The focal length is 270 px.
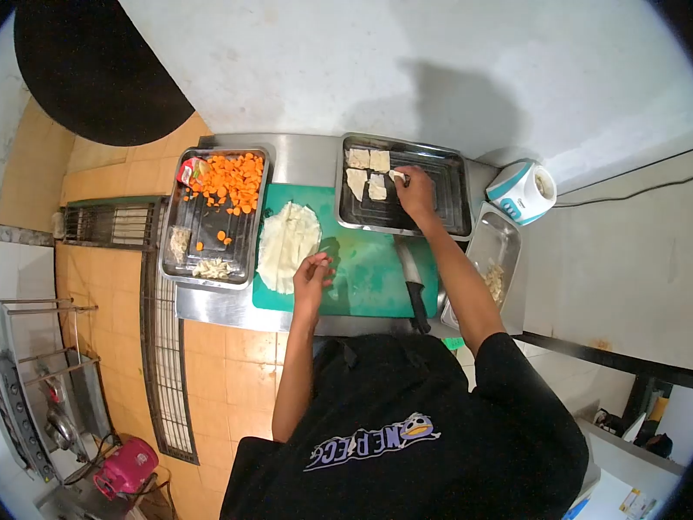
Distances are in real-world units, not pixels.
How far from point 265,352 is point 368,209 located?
38.51 inches

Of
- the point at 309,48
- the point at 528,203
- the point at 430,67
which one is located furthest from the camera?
the point at 528,203

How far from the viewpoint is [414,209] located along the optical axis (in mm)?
543

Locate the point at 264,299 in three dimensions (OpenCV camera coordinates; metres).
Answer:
(-0.187, 0.090, 0.585)

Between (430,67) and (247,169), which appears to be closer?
(430,67)

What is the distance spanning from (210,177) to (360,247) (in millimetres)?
420

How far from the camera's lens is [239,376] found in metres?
1.286

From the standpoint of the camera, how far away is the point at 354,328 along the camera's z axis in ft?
3.986

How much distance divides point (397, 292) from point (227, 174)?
1.672ft

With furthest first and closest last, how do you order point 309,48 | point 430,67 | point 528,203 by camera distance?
point 528,203, point 430,67, point 309,48

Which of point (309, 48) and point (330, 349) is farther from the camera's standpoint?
point (330, 349)

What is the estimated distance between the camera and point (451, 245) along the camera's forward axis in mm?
483

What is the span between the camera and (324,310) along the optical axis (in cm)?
60.4

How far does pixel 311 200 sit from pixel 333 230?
3.40 inches

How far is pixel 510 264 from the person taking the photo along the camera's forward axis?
2.105ft

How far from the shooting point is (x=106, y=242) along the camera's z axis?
1204 mm

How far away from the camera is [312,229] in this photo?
61.1 centimetres

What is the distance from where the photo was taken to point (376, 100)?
1.530ft

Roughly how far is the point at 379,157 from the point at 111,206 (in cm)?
164.2

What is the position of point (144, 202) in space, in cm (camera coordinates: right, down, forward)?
(-120.2, -35.1, 122.1)

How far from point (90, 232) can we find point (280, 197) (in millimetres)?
1679

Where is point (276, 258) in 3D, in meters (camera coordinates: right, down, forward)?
(-0.157, -0.004, 0.588)
